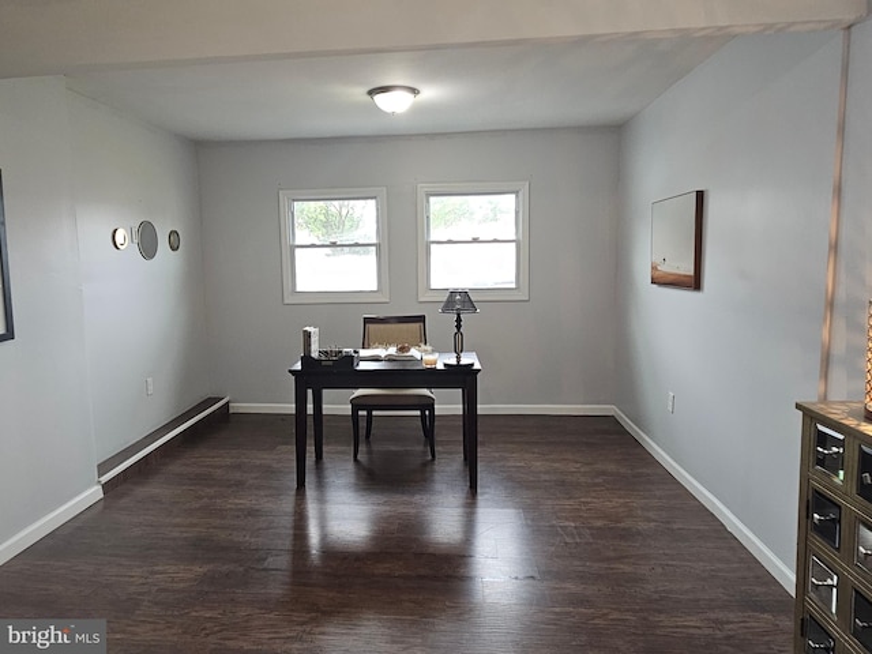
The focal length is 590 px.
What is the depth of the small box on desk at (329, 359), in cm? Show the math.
Endpoints: (300, 360), (359, 360)
Physical size ≈ 34.9 cm
Apparent size = 359 − 300 = 59 px
Distance from the camera = focal length × physical size / apparent size = 590 × 34.9 / 59 = 349.0 cm
